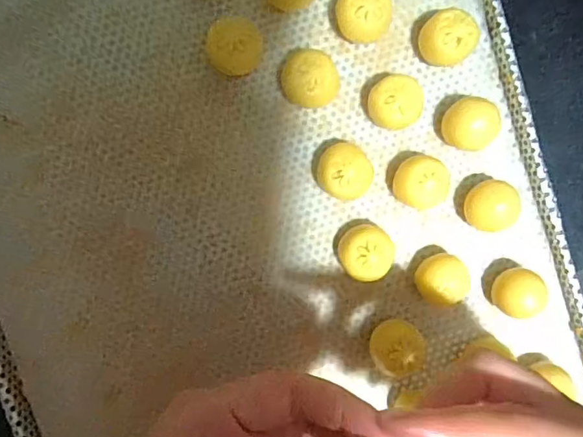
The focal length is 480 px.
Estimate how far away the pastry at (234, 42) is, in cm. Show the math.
Endpoints: (234, 15), (234, 77)
Physical size ≈ 3.1 cm
Size in pixels = 77 - 15 = 62 px
Distance = focal length × physical size / size in pixels = 480 × 3.1 / 62 = 24.0 cm
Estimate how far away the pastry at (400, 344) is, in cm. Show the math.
Endpoints: (397, 318), (397, 378)
Physical size ≈ 3.2 cm
Size in pixels = 378 - 318 = 60 px
Distance = focal length × physical size / size in pixels = 480 × 3.2 / 60 = 25.6 cm
